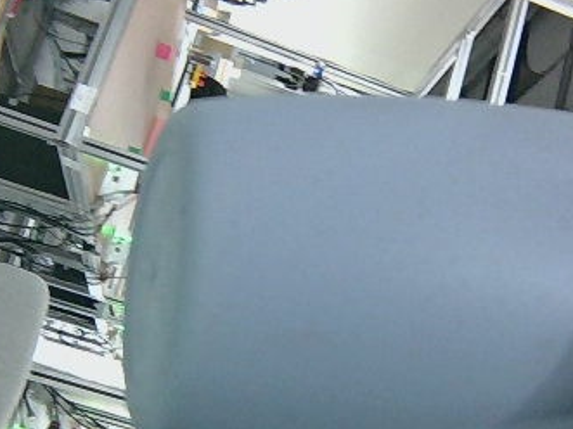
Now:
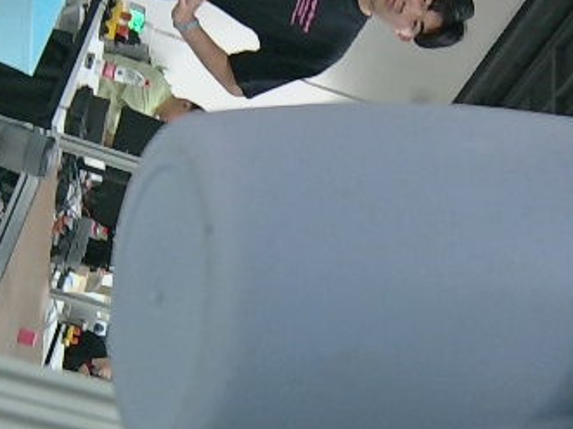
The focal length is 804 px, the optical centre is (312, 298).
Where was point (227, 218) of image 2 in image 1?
moved
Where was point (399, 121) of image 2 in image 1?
moved
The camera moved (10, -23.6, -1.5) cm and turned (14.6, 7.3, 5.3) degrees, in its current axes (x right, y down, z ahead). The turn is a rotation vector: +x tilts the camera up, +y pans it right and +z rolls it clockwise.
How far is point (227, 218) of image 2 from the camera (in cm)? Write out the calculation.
Same point in image 1: it moved, so can't triangulate
Depth by eye ~ 10.6 cm
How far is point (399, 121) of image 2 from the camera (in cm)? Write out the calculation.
Same point in image 1: it moved, so can't triangulate
Depth by eye ~ 11.5 cm
